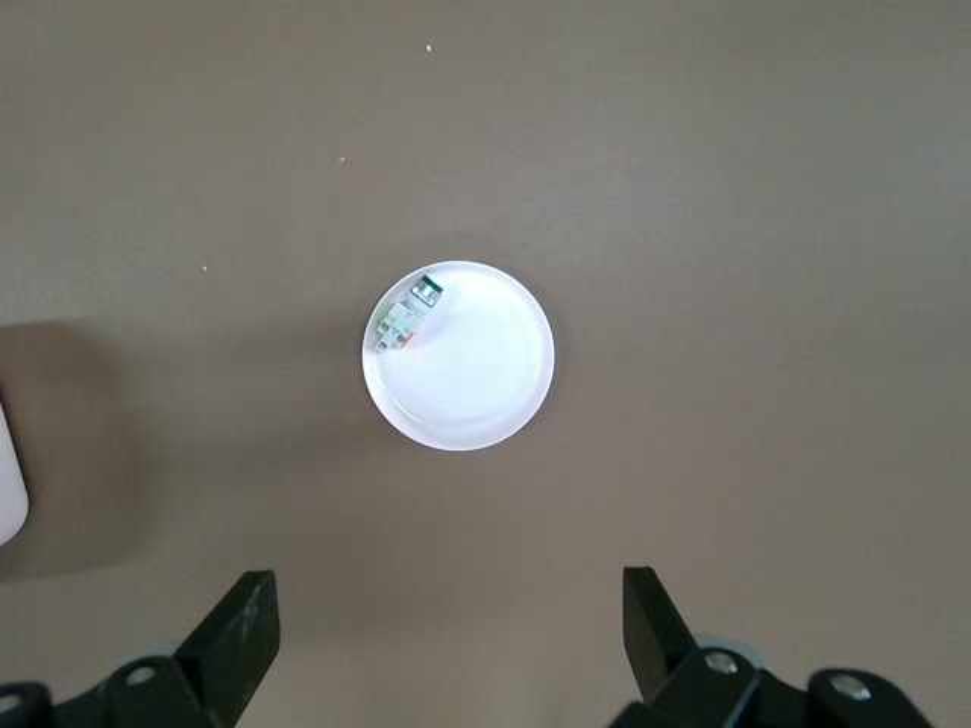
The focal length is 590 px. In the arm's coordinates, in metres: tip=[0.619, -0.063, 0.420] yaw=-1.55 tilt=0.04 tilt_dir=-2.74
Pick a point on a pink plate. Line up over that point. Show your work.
Pink plate: pixel (486, 381)
Going straight down, the gripper lands at: (467, 361)
Gap right in the picture ≈ 0.019 m
Gap up in the picture ≈ -0.020 m
Picture right, in the arm's axes = (cos(yaw), sin(yaw)) = (cos(-1.55), sin(-1.55)) = (0.021, -1.000)
Picture up, in the arm's axes = (-sin(yaw), cos(yaw)) = (1.000, 0.021)
Move = gap right × picture right + gap up × picture up = 0.019 × (0.021, -1.000) + (-0.020) × (1.000, 0.021) = (-0.020, -0.019) m
Goal = tip + move = (0.619, -0.063) + (-0.020, -0.019) = (0.599, -0.082) m
Length of the move = √((-0.020)² + (-0.019)²) = 0.028 m
Already lined up (within 0.02 m)? 0.028 ≥ 0.02, so no
